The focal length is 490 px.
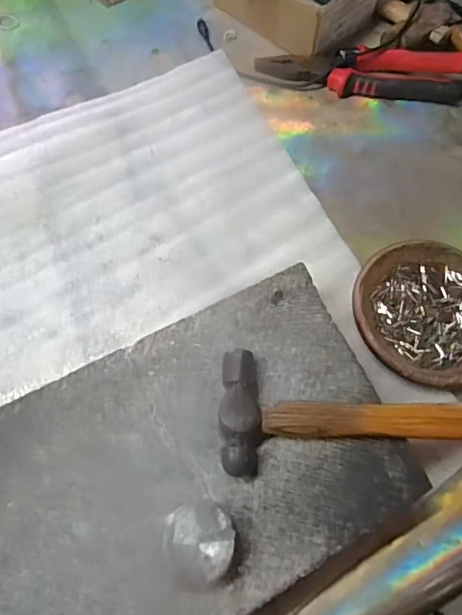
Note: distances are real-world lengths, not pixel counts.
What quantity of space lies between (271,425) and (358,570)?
0.117 m

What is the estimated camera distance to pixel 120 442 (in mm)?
293

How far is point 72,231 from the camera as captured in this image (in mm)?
407

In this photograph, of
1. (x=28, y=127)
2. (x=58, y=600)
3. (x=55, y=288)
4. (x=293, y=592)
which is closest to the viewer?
(x=58, y=600)

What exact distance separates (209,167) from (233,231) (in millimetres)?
72

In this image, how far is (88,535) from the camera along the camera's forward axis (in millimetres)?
277

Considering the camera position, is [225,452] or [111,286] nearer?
[225,452]

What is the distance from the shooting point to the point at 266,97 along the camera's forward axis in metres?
0.468

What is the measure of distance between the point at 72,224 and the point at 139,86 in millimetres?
175

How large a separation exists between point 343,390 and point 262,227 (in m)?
0.163

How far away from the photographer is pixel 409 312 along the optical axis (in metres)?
0.374

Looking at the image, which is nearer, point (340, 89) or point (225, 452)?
point (225, 452)

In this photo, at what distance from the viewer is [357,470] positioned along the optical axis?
11.38 inches

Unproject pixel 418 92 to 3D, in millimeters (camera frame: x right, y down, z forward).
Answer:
(189, -216, 457)

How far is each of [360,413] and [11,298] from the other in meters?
0.270

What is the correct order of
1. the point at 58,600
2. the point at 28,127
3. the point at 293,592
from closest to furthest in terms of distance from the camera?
the point at 58,600
the point at 293,592
the point at 28,127

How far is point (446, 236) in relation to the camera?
414 mm

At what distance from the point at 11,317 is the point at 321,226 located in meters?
0.256

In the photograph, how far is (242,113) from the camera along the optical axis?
461 millimetres

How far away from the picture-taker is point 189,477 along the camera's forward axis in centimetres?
28.7

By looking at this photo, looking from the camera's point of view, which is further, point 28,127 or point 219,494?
point 28,127

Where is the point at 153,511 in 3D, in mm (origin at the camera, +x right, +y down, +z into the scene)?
(-41, 105, 279)

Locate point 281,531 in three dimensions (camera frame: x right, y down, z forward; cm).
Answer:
(2.7, 11.4, 27.7)
